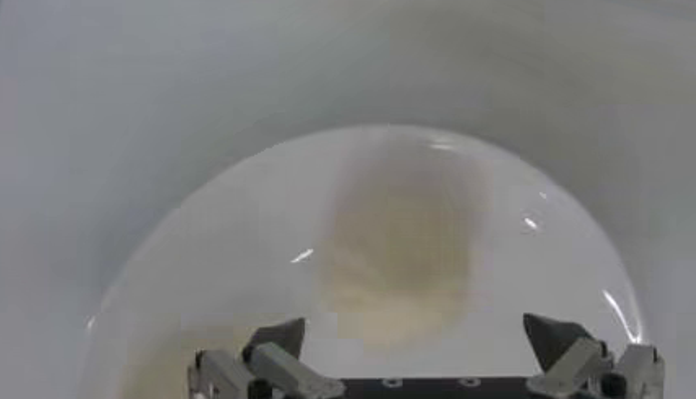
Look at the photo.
Seen from the camera, the point at (85, 393) lies at a depth of 0.270 m.
From where the picture was taken, the plate @ (196, 271) is about 0.277 m away.
Looking through the camera, the point at (677, 315) is about 0.324 m away.
Seen from the camera, the point at (310, 254) lies at a depth of 0.287 m.
The vector from the point at (139, 253) to the plate @ (196, 271) has a length of 0.028 m.
The range from the camera to the point at (59, 378) is 0.280 m.
